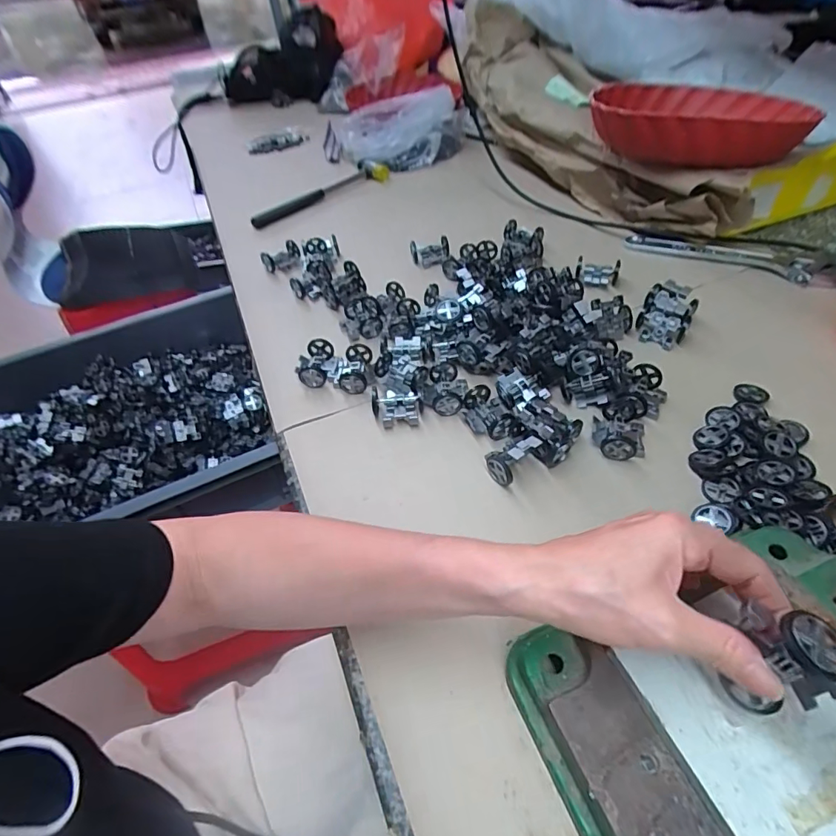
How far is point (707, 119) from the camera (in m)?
0.545
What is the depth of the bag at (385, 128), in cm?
90.7
